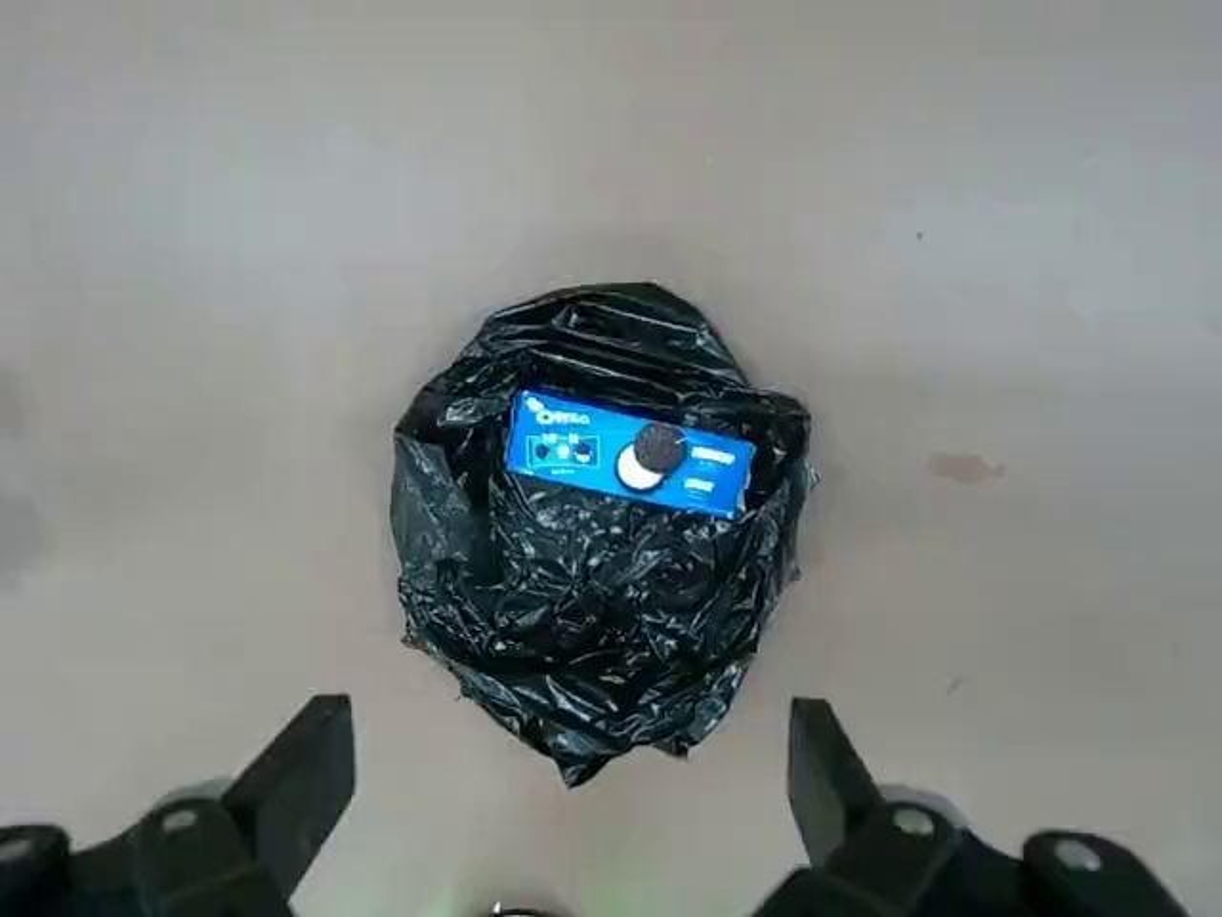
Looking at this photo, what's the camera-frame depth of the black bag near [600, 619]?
24.9 in

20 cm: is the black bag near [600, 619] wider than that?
yes

